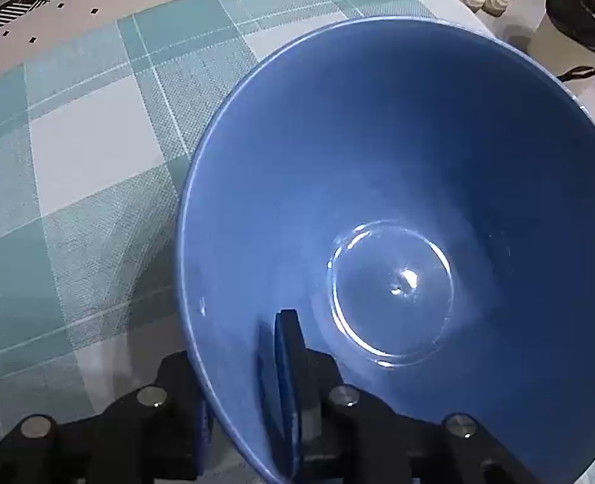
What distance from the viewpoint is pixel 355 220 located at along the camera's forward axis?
172 millimetres

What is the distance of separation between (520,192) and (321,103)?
0.097 metres

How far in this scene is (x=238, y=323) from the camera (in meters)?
0.105

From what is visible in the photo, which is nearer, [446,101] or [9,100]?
[446,101]

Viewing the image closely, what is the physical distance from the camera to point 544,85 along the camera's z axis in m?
0.123

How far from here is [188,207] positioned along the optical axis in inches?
3.59

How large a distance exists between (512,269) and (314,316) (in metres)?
0.094

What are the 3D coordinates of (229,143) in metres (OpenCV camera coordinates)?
(-0.019, -0.028, 0.106)

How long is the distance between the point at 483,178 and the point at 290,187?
9.2cm

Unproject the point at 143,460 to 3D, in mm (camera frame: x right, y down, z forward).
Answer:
(-28, 43, 61)

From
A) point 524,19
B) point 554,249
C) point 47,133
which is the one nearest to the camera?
point 554,249

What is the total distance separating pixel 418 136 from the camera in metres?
0.160

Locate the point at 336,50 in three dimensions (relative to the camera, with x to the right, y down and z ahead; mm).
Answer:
(16, -69, 126)

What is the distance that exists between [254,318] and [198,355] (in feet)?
0.117

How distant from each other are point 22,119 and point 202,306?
0.650 ft

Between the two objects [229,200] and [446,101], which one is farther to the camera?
[446,101]

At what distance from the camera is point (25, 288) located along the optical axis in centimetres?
15.7

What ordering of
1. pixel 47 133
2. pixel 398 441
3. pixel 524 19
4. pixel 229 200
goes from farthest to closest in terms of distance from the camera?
pixel 524 19, pixel 47 133, pixel 229 200, pixel 398 441

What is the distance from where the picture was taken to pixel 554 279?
139 mm

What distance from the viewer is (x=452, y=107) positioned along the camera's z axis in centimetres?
15.0

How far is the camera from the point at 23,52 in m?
0.716

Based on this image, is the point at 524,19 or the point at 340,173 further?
the point at 524,19

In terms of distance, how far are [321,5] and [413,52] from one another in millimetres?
135
